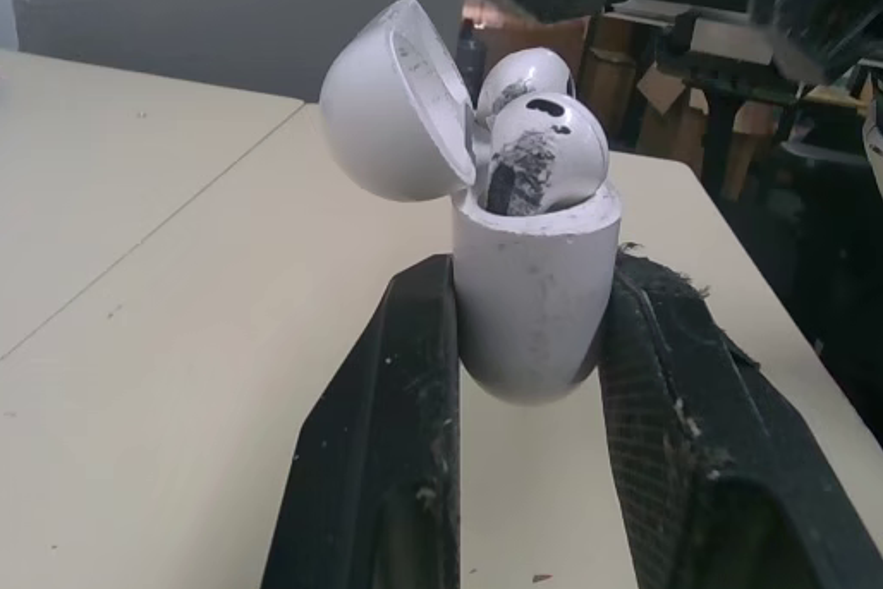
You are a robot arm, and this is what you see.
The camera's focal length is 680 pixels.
The white earbud at pixel (548,146) is approximately 1.3 cm in width.
Width-wise, the lid at pixel (395,100) comes in at 1.8 cm.
From where the picture was taken, the earbud case at pixel (533,275) is about 7.6 cm away.
